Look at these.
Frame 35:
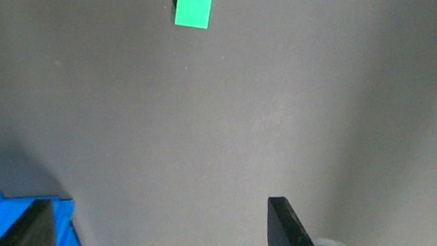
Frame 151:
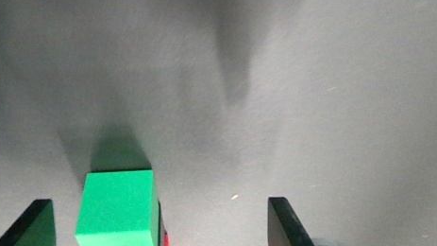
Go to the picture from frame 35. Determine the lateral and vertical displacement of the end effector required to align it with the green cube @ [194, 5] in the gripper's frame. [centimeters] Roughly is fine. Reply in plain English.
Approximately 2 centimeters to the right and 12 centimeters up.

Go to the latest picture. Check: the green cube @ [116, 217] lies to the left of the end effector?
yes

